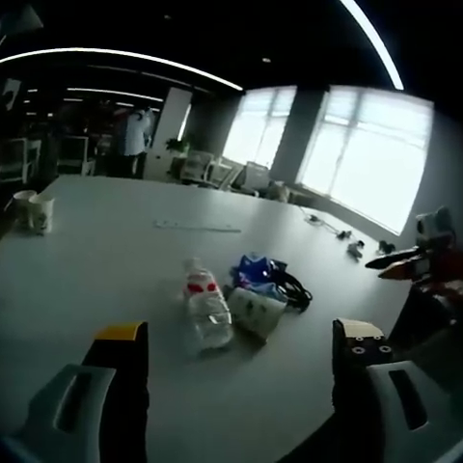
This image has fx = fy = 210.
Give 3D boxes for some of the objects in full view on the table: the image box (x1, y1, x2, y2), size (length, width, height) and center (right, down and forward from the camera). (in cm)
1. clear plastic bottle: [184, 259, 232, 349]; [14.5, 4.6, 5.8]; [-5.1, 10.7, 29.8] cm

